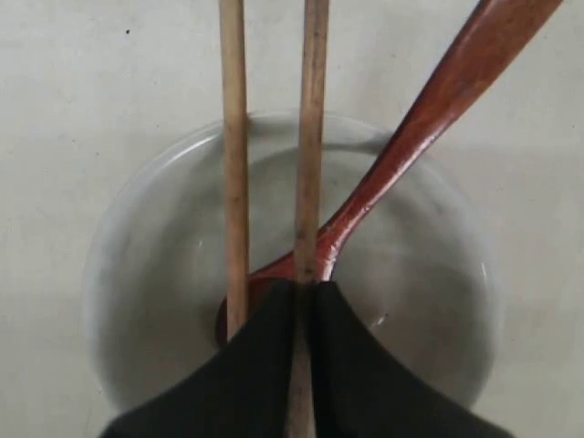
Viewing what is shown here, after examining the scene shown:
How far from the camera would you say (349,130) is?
133mm

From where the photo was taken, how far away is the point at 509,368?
0.202 meters

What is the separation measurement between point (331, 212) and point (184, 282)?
0.213 ft

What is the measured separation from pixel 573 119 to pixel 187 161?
0.151 meters

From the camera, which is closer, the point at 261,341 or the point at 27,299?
the point at 261,341

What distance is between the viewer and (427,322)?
0.166 meters

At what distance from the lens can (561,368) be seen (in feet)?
0.661

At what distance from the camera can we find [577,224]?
0.188 meters

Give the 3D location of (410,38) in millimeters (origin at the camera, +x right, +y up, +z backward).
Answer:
(46, 62, -174)

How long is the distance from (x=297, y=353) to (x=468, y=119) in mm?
117

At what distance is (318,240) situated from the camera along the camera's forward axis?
0.149 metres

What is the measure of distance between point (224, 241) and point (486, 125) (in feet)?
0.376

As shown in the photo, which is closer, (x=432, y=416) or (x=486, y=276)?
(x=432, y=416)

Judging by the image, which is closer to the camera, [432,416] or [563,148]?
[432,416]

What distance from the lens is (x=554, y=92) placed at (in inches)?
7.00

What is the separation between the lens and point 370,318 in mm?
188

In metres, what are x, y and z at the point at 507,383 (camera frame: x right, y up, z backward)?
(0.097, -0.081, -0.203)
